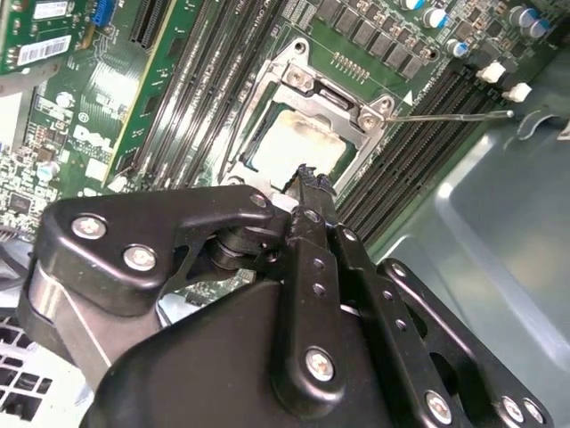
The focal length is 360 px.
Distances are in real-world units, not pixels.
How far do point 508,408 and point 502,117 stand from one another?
0.169 meters

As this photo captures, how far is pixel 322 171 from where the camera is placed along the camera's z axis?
0.672 ft

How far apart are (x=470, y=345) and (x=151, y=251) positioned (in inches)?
3.42

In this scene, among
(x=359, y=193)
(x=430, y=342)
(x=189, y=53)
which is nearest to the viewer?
(x=430, y=342)

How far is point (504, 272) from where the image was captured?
16.4cm

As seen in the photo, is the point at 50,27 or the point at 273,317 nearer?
the point at 273,317

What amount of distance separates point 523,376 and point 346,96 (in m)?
0.147

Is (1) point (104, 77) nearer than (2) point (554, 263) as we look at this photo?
No

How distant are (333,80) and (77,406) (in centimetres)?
22.7

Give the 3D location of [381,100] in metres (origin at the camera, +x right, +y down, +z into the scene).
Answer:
(0.053, -0.060, 0.190)

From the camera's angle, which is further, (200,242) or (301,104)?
(301,104)

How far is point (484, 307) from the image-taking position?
0.165 meters

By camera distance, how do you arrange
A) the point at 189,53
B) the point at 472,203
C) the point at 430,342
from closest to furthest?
the point at 430,342, the point at 189,53, the point at 472,203

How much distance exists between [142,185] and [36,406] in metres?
0.156

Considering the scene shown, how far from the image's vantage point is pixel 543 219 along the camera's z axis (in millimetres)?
159

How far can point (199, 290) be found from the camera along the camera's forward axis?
26.2cm

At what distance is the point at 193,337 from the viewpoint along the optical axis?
0.063 metres

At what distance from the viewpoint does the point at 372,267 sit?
0.114m

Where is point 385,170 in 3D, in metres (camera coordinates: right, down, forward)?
(0.062, -0.025, 0.214)

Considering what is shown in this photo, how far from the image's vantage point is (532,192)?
0.557ft

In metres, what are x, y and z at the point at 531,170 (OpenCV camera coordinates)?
(0.124, -0.021, 0.175)

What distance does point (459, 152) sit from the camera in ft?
0.692

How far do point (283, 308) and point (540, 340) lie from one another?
0.123 meters
